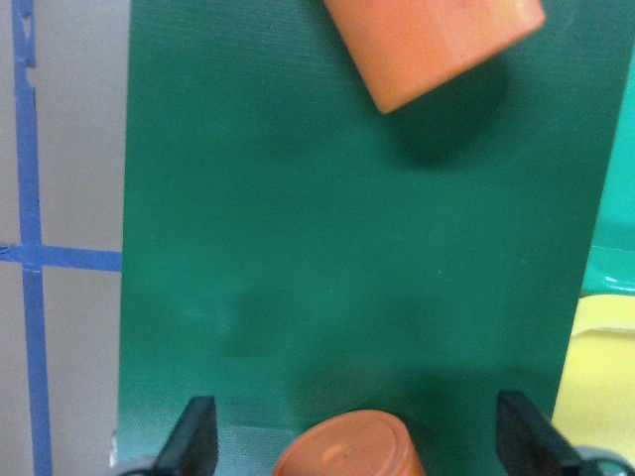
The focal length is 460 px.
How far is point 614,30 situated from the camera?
13.5 centimetres

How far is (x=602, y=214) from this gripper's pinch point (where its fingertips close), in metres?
0.145

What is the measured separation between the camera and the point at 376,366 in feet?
0.511

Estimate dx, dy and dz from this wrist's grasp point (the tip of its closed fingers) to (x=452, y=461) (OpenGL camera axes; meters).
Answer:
(0.035, -0.021, -0.001)

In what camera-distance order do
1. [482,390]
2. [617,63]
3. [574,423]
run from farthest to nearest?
1. [574,423]
2. [482,390]
3. [617,63]

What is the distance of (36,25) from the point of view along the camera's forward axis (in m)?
0.204

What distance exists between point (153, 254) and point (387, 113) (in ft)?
0.284

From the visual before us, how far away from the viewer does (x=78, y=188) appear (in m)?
0.217

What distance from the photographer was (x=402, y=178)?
14.4cm

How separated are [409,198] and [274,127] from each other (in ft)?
0.156

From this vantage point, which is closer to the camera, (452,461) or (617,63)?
(617,63)

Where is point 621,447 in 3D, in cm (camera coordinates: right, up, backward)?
(15.3, -10.6, -23.2)

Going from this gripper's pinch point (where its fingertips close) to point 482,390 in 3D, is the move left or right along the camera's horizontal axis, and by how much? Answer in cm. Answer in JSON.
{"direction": "right", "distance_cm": 4.3}

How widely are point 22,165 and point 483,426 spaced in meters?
0.227

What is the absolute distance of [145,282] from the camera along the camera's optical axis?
0.151 meters

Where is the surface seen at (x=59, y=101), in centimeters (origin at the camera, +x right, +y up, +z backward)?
(-11.9, 6.2, -21.0)

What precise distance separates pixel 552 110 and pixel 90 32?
0.191m

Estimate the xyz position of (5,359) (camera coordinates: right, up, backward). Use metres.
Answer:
(-0.161, -0.062, -0.235)

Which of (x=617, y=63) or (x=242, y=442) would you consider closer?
(x=617, y=63)

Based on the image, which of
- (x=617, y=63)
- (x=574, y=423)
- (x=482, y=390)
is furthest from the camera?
(x=574, y=423)

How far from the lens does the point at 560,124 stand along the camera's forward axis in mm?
140

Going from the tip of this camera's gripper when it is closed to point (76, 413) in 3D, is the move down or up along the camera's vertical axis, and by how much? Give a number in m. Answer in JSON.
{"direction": "down", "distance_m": 0.033}

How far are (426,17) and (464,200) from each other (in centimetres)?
5.8

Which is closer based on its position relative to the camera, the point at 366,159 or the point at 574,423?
the point at 366,159

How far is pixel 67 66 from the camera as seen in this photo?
207 millimetres

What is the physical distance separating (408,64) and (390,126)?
1.14 inches

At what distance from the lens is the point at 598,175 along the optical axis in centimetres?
14.2
